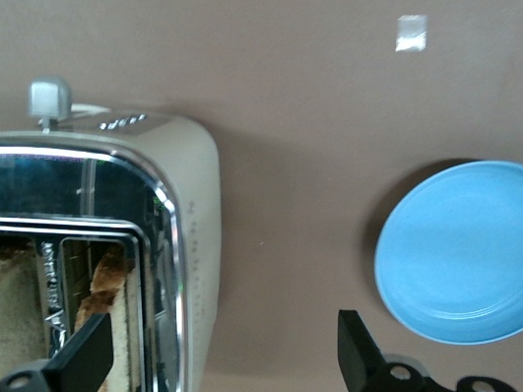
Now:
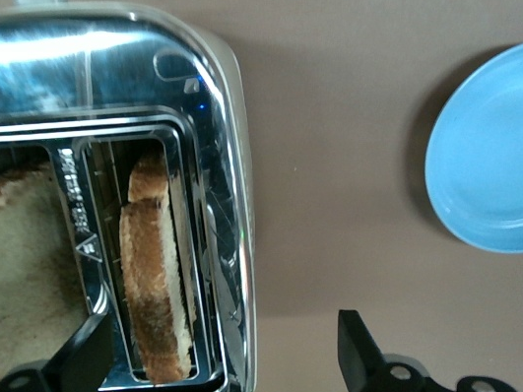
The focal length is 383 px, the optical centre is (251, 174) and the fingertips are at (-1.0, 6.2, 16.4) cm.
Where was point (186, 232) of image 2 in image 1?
[137, 317]
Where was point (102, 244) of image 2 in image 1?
[67, 318]
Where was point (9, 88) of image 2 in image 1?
[10, 193]
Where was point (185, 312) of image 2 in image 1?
[129, 381]
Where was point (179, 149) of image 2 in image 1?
[137, 252]
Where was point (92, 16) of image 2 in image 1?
[81, 148]
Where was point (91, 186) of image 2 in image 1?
[64, 271]
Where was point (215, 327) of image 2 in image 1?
out of view
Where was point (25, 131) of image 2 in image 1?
[17, 225]
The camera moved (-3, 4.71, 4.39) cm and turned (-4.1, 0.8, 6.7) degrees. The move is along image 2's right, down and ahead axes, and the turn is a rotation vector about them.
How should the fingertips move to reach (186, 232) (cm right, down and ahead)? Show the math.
Same point in image 1: (137, 317)
Lens distortion: small
Without the rotation = (137, 317) rotated by (4.1, -0.8, -6.7) degrees = (150, 299)
Disparity in y = 299 − 232 = 67 px
Pixels from centre = 299 − 174 = 125 px
Depth = (focal length × move down − pixels from centre × move ahead) ÷ disparity = (383 × 4.71 − 125 × 4.39) ÷ 67 = (1803.93 − 548.75) ÷ 67 = 1255.18 ÷ 67 = 18.7 cm
Right of the camera = (x − centre x) × depth ÷ focal length = (186 − 251) × 18.7 ÷ 383 = -3.2 cm
Down from the camera = (y − centre y) × depth ÷ focal length = (232 − 174) × 18.7 ÷ 383 = 2.8 cm
From the fingertips = (right, down, depth) − fingertips = (-3.2, 2.8, 18.7) − (-1.0, 6.2, 16.4) = (-2.2, -3.4, 2.3) cm
If I closed now, would that point be between the fingertips? no
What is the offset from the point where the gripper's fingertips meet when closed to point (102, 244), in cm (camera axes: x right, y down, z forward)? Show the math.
Same point in image 1: (67, 318)
Lens distortion: small
Without the rotation = (67, 318) rotated by (4.1, -0.8, -6.7) degrees = (81, 309)
Disparity in y = 309 − 244 = 65 px
Pixels from centre = 309 − 174 = 135 px
Depth = (focal length × move down − pixels from centre × move ahead) ÷ disparity = (383 × 4.71 − 135 × 4.39) ÷ 65 = (1803.93 − 592.65) ÷ 65 = 1211.28 ÷ 65 = 18.6 cm
Right of the camera = (x − centre x) × depth ÷ focal length = (102 − 251) × 18.6 ÷ 383 = -7.2 cm
Down from the camera = (y − centre y) × depth ÷ focal length = (244 − 174) × 18.6 ÷ 383 = 3.4 cm
From the fingertips = (right, down, depth) − fingertips = (-7.2, 3.4, 18.6) − (-1.0, 6.2, 16.4) = (-6.2, -2.8, 2.2) cm
If I closed now, would that point be between the fingertips? no
